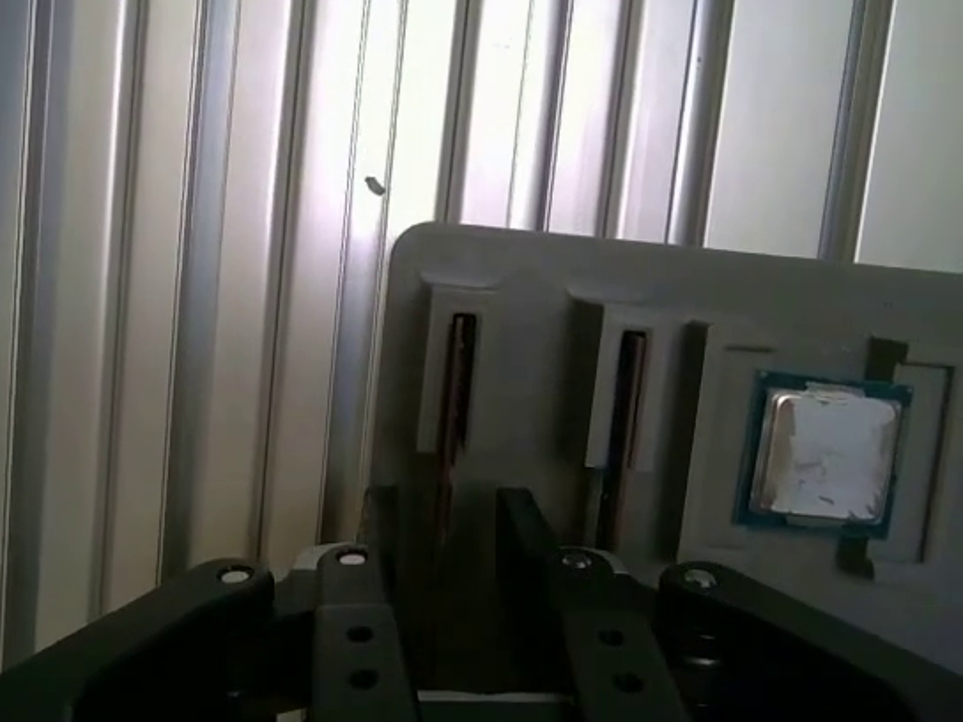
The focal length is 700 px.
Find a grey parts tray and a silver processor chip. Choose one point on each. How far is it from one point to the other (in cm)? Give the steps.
Grey parts tray: at (576, 370), depth ≈ 16.5 cm
Silver processor chip: at (827, 441), depth ≈ 15.9 cm
Gap across the image ≈ 5.9 cm
Depth gap = 16.5 - 15.9 = 0.6 cm
Distance = √(gap across the image² + depth gap²) = √(5.9² + 0.6²) = 5.9 cm
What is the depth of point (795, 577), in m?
0.17
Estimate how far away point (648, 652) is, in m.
0.09
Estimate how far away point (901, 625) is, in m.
0.17
